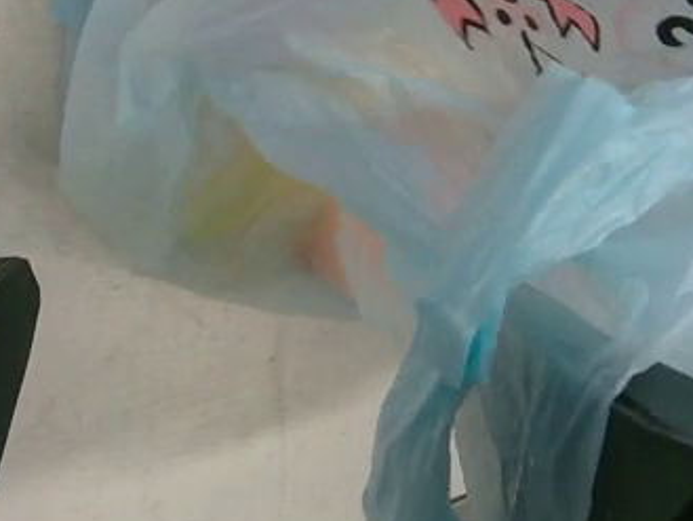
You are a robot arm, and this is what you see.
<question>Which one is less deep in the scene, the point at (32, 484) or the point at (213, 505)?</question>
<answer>The point at (32, 484).</answer>
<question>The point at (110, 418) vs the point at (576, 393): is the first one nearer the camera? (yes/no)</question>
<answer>No.</answer>
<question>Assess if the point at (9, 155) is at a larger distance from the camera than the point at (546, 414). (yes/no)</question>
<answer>Yes.</answer>
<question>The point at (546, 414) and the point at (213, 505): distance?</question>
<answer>286 mm.</answer>
